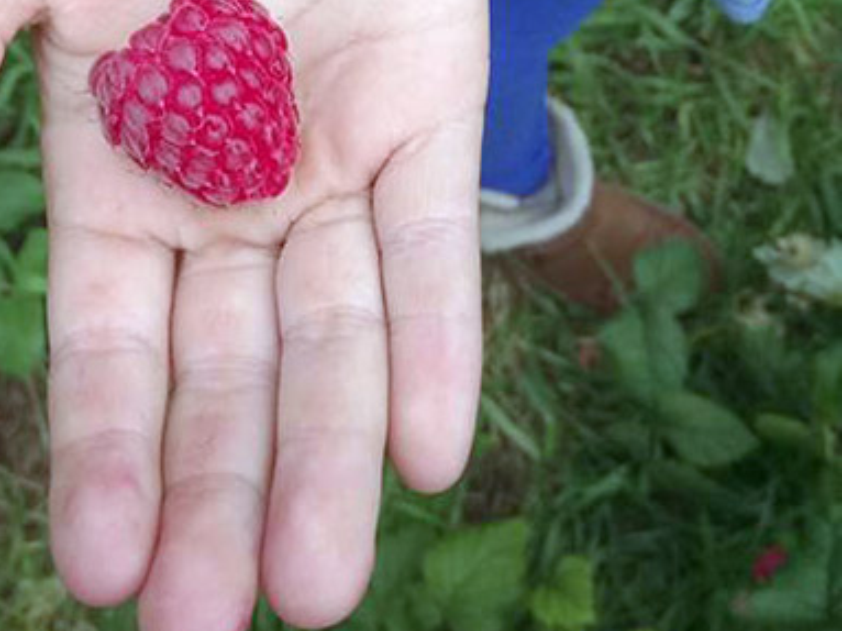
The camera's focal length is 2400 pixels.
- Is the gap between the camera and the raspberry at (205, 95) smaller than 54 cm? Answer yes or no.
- yes
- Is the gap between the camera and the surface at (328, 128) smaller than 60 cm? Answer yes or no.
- yes
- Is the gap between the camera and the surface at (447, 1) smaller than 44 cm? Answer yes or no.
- yes
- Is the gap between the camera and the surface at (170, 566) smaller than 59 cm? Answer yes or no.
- yes
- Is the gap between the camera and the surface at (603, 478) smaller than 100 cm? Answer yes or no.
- yes
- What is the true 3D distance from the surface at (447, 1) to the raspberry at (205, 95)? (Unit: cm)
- I get 3.6 cm.
